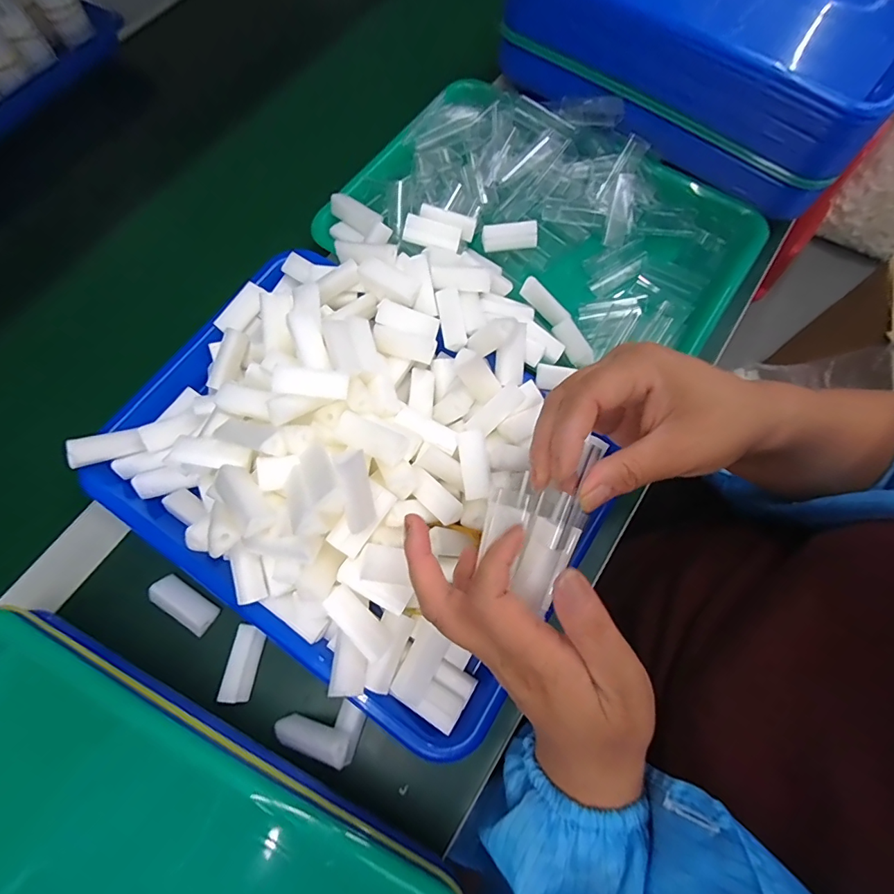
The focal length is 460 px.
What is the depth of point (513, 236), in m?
0.392
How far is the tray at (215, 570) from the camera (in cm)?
30.8
